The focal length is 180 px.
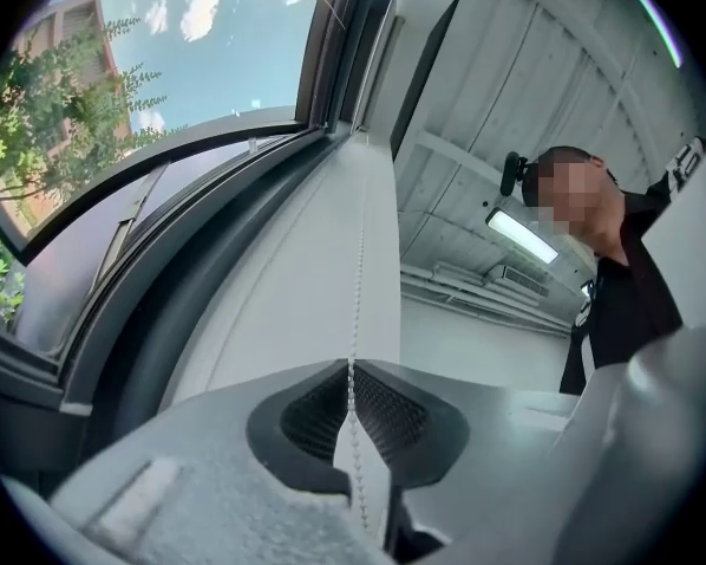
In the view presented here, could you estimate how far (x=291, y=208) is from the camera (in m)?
0.296

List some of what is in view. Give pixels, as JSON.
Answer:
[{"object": "chain", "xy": [358, 272]}]

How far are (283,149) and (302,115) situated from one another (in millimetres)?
267

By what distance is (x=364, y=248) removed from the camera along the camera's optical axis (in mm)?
284

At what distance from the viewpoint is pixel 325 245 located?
0.876 feet

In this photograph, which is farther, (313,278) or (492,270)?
(492,270)

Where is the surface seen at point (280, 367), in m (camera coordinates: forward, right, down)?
(0.159, -0.070, 0.084)

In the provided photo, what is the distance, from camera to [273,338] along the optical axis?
17.2cm

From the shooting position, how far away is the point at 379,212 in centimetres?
36.0

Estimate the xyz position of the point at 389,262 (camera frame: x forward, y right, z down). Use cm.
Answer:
(27.9, 5.7, -3.1)

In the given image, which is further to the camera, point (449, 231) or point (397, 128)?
point (449, 231)

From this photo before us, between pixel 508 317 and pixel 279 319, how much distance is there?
130.02 inches

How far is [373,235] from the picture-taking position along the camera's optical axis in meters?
0.309

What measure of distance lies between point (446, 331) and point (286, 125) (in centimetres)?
245.9

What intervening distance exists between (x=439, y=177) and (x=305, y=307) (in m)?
1.683

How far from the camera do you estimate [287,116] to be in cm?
38.9

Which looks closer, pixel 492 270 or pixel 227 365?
pixel 227 365

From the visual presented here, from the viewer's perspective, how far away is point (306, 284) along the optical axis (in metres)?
0.220
